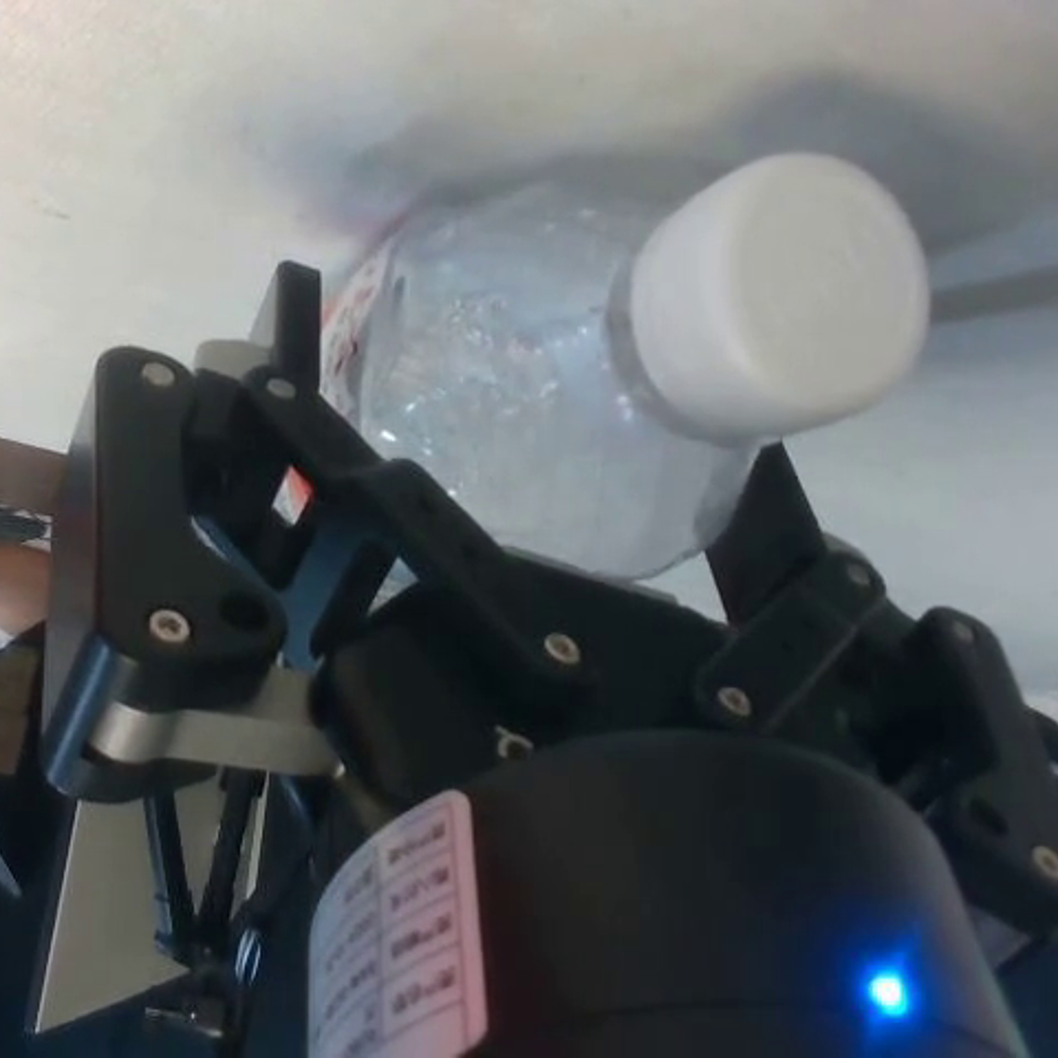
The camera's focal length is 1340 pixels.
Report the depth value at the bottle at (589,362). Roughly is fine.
around 19 cm
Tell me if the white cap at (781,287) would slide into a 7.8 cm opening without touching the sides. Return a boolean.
true
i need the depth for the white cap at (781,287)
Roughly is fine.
around 15 cm
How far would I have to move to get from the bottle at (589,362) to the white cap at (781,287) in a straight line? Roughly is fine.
around 4 cm
